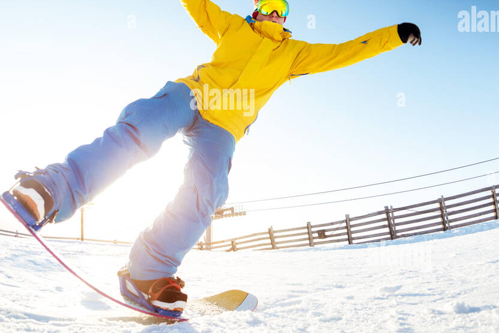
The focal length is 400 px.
Q: How far away from the viewer does the point at <222, 62> sit?
A: Roughly 1.82 m
Q: How far is the point at <140, 135> from where the picture was taken?
A: Roughly 1.48 m
Q: Please report the distance between the lens and the snowboarder near <197, 121>.
A: Roughly 1.72 m
Q: Is distance camera to the snowboard near <191, 306> smaller than 3 m? Reply YES or NO.
A: YES
Q: Which of the yellow jacket near <254, 54> or the snow boot near <154, 293> is the shorter distance from the camera?
A: The snow boot
Q: how far away is the point at <89, 158> from the camera in this shot
A: Roughly 1.36 m
Q: Camera-to-point at <68, 181> range?
A: Roughly 1.31 m
Q: What's the length of the vector from the snow boot near <154, 293> to the yellow jacket near <254, 54>?
A: Roughly 1.08 m
